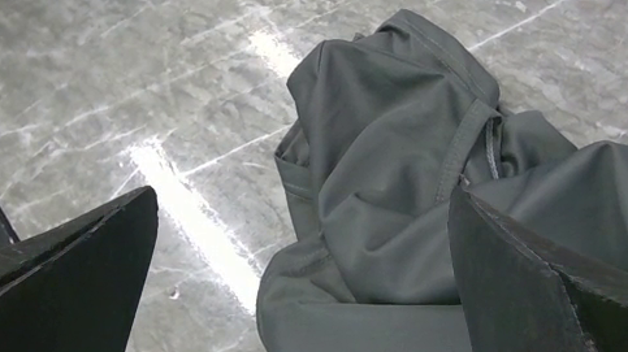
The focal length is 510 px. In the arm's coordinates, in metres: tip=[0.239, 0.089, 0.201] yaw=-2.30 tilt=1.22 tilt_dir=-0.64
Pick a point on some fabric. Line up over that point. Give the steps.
Fabric: at (402, 122)
Going straight down, the gripper lands at: (366, 254)
Offset right in the image ≈ 0.020 m
Offset up in the image ≈ 0.082 m
Image right, in the arm's axes = (cos(yaw), sin(yaw)) = (cos(-2.30), sin(-2.30)) = (-0.666, -0.746)
Image up, in the arm's axes = (-sin(yaw), cos(yaw)) = (0.746, -0.666)
Move = offset right × image right + offset up × image up = 0.020 × (-0.666, -0.746) + 0.082 × (0.746, -0.666) = (0.048, -0.070) m
New position = tip + move = (0.239, 0.089) + (0.048, -0.070) = (0.287, 0.019) m
Distance to move = √(0.048² + (-0.070)²) = 0.085 m
Lined up to begin with (within 0.02 m)? 0.085 ≥ 0.02, so no
